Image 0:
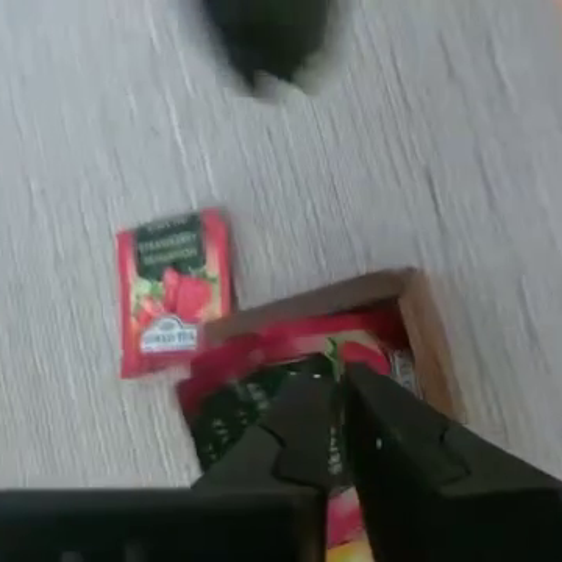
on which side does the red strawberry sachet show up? Left.
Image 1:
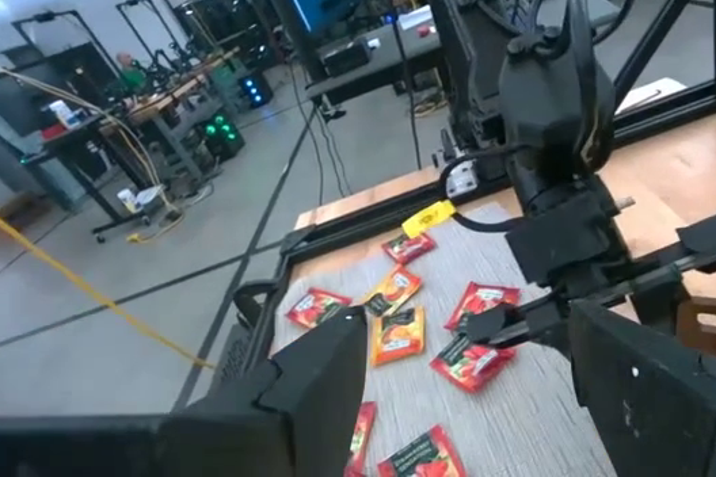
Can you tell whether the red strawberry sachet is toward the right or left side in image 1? Right.
